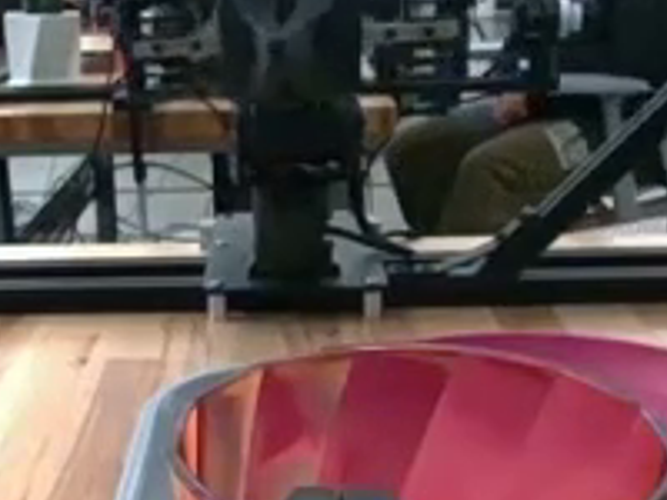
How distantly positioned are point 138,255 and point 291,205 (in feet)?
0.594

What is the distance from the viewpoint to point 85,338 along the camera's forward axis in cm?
69.9

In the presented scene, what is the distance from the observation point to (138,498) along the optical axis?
0.474 metres

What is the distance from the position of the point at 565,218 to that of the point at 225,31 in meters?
0.291

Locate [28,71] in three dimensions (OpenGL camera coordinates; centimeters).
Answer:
(-53.8, 31.1, -189.3)

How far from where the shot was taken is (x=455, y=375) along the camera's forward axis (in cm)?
23.1

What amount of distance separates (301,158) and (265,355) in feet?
0.455

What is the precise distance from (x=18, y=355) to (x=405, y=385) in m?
0.493

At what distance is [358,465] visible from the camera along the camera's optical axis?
0.228m

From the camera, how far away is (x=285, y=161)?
28.70 inches

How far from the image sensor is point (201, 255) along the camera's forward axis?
2.778 feet

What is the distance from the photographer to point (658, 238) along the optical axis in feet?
2.843

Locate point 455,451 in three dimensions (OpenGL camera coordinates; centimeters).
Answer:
(2.5, -4.2, -22.4)

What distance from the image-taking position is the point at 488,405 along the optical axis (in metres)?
0.225

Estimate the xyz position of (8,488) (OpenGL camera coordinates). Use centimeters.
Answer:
(-15.8, -11.5, -50.5)

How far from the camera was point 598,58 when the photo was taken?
5.136 feet
